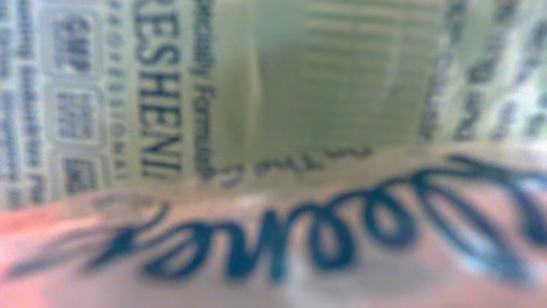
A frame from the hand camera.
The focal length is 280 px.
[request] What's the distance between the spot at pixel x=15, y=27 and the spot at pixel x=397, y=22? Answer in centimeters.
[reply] Approximately 19.4 cm.
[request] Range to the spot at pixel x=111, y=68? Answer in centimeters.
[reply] Estimated at 14.3 cm.
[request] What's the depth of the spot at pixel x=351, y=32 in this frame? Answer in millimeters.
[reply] The spot at pixel x=351, y=32 sits about 153 mm away.
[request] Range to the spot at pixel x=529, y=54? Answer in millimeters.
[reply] It's 160 mm away.
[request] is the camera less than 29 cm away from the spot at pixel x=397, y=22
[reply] yes
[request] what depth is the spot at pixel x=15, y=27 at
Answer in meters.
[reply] I'd say 0.133 m.
